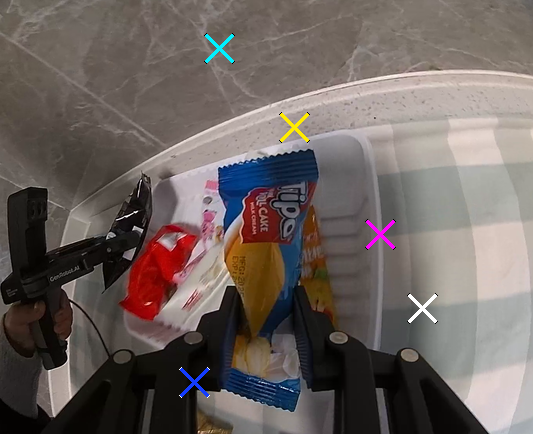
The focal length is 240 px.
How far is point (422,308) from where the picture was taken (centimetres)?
13.2
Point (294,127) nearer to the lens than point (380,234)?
No.
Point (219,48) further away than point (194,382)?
Yes.
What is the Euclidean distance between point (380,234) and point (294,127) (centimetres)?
11.9
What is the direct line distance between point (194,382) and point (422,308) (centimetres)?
15.1
